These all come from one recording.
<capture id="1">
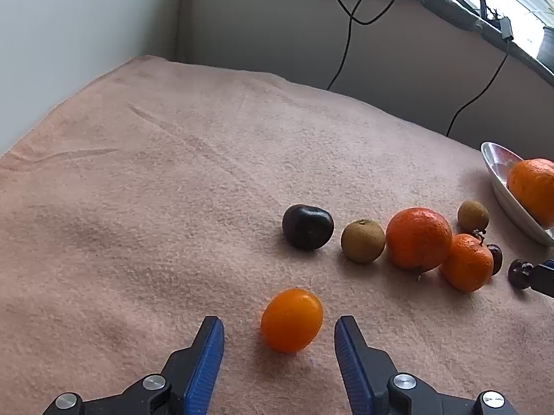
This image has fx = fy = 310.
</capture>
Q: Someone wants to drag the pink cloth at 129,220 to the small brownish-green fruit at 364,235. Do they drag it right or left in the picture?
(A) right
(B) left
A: A
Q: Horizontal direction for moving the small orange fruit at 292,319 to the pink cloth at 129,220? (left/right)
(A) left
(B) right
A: A
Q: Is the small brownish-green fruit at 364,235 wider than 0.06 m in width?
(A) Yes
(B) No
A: B
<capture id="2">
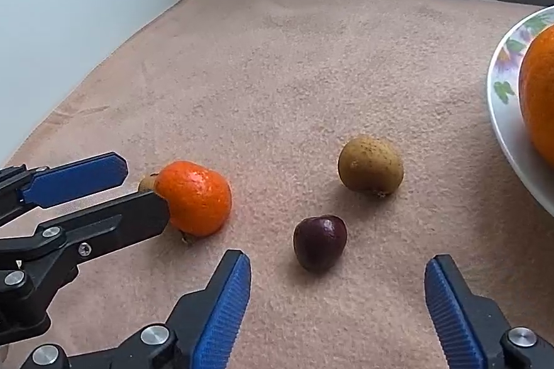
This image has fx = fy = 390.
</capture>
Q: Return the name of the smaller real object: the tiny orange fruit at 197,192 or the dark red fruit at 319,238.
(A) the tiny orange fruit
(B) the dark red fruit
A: B
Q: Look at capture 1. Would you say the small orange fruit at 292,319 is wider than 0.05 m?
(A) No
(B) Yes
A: A
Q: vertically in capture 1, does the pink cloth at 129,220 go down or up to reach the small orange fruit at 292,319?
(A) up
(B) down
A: B
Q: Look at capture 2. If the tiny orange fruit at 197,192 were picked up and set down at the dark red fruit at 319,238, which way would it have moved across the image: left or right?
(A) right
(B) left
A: A
